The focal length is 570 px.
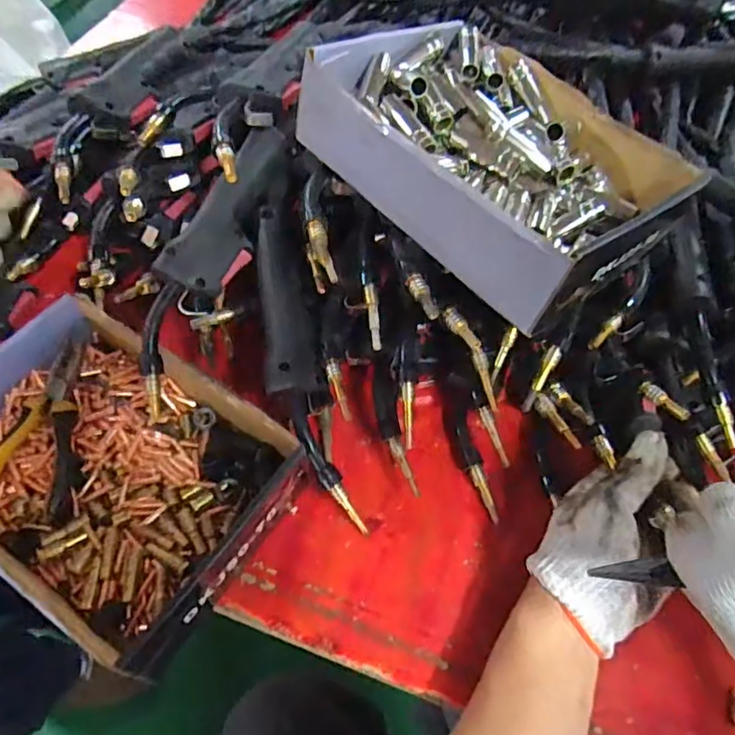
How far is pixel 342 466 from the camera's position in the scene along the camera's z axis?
1.550 feet

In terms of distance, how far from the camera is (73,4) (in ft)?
7.425

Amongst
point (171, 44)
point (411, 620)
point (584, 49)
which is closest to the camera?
point (411, 620)

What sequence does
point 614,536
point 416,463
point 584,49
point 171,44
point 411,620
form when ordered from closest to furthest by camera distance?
point 614,536, point 411,620, point 416,463, point 171,44, point 584,49

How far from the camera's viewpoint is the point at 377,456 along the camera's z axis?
1.561 feet

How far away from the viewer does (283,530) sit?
17.29 inches

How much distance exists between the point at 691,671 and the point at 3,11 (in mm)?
2085

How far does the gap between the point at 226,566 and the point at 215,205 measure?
0.269m

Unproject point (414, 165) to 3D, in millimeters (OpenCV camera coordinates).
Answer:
(29, -124, 346)

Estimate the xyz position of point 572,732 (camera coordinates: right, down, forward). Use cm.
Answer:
(12.5, 22.3, 34.4)

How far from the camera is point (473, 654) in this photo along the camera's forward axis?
391 millimetres

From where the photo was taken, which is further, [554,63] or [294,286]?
[554,63]

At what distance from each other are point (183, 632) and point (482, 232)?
32.1 cm

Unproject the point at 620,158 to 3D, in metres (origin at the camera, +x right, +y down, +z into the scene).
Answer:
(0.192, -0.158, 0.428)

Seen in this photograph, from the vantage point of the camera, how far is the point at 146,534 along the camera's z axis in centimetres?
42.4

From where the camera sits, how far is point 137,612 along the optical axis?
1.291 ft

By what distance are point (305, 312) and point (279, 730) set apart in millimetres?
398

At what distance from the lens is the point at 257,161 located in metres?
0.464

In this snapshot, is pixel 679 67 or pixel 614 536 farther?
pixel 679 67

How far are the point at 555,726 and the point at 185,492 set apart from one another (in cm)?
29.5

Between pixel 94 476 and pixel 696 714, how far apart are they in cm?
46.0

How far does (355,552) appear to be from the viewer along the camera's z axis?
0.431 m

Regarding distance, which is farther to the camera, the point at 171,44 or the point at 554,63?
the point at 554,63
